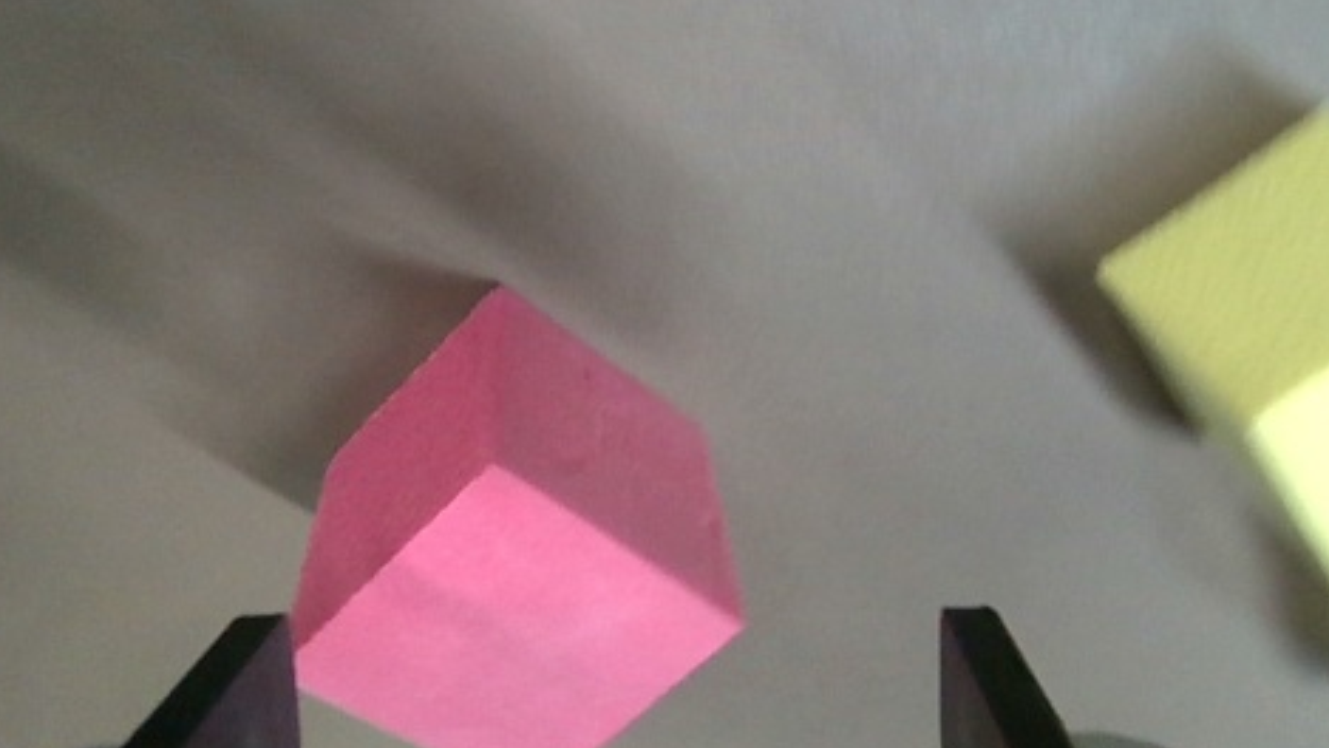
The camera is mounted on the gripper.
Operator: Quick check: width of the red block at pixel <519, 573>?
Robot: 3.3 in
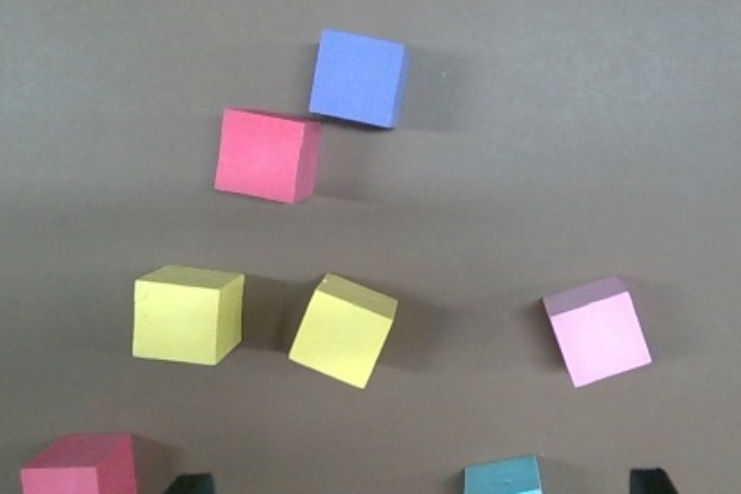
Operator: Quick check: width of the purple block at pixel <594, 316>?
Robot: 2.4 in
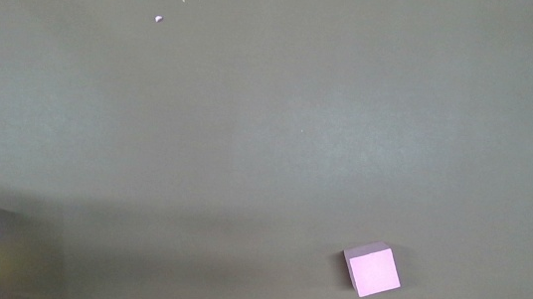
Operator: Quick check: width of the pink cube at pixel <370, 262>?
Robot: 2.5 in
